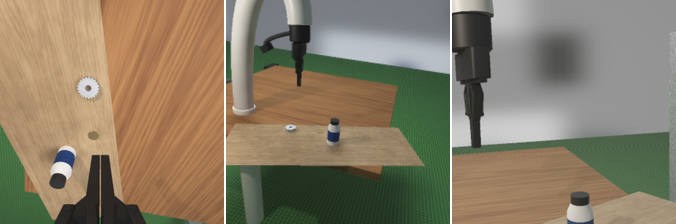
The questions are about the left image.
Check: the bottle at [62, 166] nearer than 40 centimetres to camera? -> yes
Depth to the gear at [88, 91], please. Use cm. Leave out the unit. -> 27.2
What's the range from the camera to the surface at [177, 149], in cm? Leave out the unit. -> 35.4
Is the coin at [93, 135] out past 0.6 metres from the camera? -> no
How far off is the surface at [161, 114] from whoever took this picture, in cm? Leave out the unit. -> 31.3
